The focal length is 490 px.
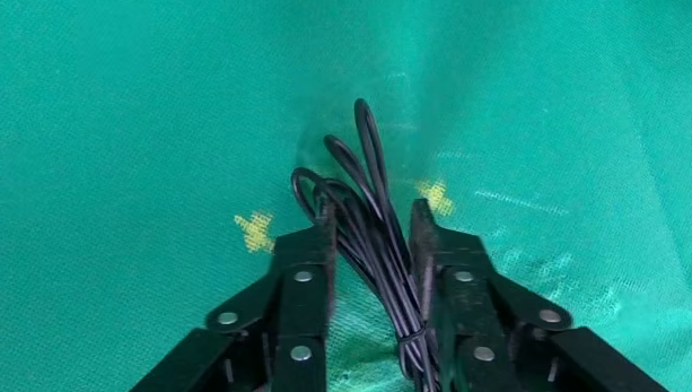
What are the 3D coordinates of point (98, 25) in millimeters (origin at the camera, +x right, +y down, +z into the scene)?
(-83, -57, 164)

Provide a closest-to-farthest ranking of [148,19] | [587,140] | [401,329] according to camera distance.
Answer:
[401,329] → [148,19] → [587,140]

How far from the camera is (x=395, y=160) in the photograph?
0.566ft

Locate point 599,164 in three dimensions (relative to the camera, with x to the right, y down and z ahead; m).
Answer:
(0.098, -0.012, 0.190)

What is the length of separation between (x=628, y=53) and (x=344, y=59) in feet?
0.386

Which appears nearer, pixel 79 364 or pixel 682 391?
pixel 79 364

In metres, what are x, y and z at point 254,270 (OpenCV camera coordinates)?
(-0.030, 0.025, 0.163)

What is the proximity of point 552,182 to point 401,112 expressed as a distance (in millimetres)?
63

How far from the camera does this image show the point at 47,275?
0.500 ft

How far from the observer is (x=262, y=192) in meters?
0.167

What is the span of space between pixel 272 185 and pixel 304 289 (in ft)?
0.233

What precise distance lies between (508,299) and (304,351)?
45mm

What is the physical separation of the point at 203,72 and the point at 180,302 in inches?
3.05

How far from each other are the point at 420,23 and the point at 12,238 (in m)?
0.156

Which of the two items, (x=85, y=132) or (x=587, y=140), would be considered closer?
(x=85, y=132)

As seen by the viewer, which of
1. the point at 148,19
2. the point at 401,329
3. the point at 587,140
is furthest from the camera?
the point at 587,140

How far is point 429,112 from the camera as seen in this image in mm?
178

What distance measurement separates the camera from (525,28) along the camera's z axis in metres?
0.192

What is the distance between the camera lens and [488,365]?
0.268 feet

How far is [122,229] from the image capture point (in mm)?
158

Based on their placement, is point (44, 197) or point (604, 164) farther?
point (604, 164)

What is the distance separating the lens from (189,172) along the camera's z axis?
164 millimetres

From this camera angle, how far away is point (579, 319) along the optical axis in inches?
6.98
